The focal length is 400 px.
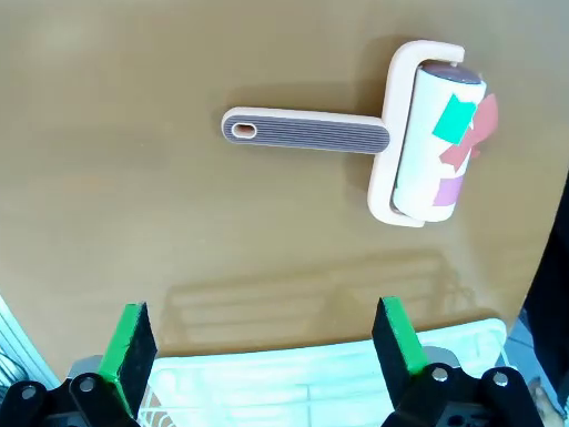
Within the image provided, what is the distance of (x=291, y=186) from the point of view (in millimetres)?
308

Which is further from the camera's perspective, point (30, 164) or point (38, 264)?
point (38, 264)

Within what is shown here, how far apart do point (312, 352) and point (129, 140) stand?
0.929ft

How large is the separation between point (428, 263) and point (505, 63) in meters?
0.19

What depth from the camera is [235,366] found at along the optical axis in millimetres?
421

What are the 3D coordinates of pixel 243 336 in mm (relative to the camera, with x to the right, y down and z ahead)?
(-41, 128, 403)

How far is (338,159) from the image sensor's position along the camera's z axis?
0.975ft

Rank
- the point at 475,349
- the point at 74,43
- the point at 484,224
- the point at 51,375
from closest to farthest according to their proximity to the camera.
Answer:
the point at 74,43 < the point at 484,224 < the point at 475,349 < the point at 51,375

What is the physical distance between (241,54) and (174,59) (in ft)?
0.15

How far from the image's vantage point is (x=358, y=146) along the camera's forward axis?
0.886 feet

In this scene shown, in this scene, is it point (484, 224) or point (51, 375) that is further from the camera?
point (51, 375)

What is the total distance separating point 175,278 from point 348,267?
0.515 ft

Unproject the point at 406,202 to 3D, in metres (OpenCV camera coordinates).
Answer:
(0.088, -0.008, 0.281)

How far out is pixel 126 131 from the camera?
0.28 m

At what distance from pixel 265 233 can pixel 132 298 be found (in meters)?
0.15

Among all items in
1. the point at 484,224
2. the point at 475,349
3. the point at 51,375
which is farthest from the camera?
the point at 51,375

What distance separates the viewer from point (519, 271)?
37.2 centimetres

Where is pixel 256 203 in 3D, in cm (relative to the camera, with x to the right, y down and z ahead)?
(-2.2, -0.8, 31.5)

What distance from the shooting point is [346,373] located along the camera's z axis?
0.43 meters

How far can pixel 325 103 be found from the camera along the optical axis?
0.895ft

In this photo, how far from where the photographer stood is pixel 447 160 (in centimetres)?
25.1

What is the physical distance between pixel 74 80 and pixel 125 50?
0.05m

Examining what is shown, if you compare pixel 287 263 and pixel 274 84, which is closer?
pixel 274 84
